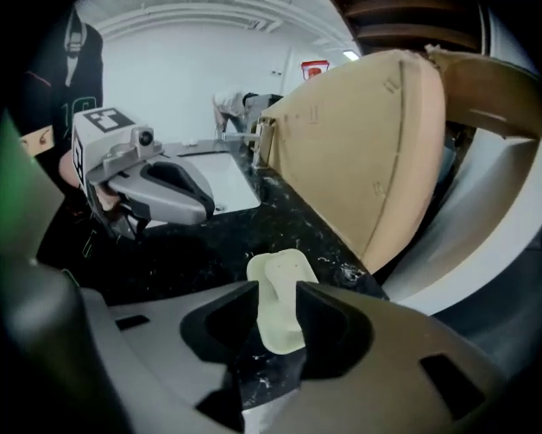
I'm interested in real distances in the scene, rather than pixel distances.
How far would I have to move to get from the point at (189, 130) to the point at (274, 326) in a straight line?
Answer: 191.6 centimetres.
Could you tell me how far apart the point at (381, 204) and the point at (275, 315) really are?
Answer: 19.2 centimetres.
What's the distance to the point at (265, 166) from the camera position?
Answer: 43.6 centimetres.
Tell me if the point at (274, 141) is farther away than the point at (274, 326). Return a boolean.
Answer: True
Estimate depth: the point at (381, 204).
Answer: 13.6 centimetres.
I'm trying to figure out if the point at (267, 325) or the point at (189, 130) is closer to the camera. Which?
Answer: The point at (267, 325).
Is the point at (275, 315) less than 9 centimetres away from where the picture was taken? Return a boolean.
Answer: False
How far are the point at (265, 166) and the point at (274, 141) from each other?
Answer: 9.1 centimetres.
